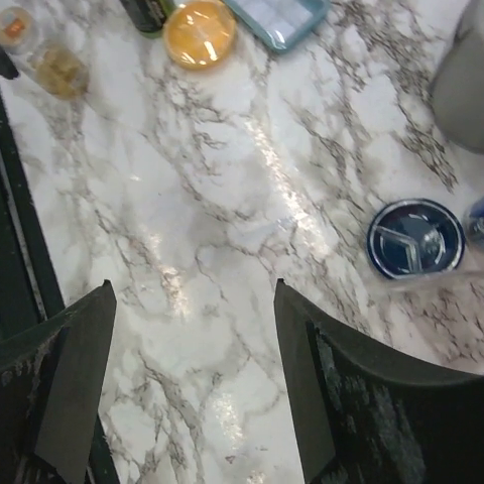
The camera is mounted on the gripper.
Q: Where should a text box go to avoid covering the green bottle at (149, 14), left or right?
A: right
Q: Imagine wiping the image blank with a sideways stroke beginning at the left border. Does the green bottle at (149, 14) vanish ahead of the centre point?
A: yes
